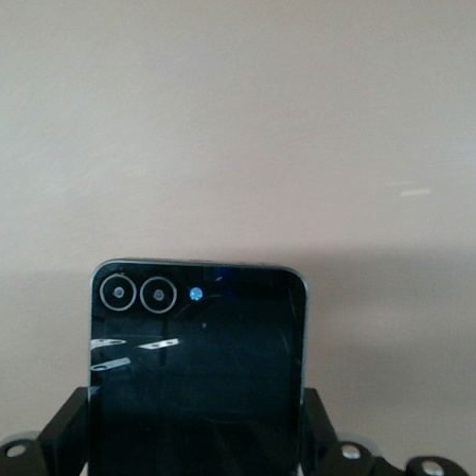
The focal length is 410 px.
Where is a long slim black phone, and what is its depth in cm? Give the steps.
Pixel: (196, 344)
Edge pixels: (90, 377), (301, 386)
Apparent size = √((301 − 90)² + (386 − 377)²) = 211 px
Real size ≈ 7.3 cm
Depth = focal length × real size / apparent size = 410 × 7.3 / 211 = 14.2 cm
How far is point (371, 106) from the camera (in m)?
0.223
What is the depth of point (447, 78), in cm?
22.2
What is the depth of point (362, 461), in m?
0.106
